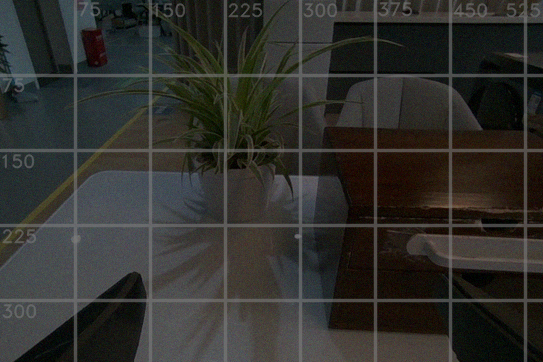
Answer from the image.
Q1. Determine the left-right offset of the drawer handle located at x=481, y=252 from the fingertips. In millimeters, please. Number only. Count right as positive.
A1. 254

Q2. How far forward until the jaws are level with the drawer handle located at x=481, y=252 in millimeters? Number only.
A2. 256

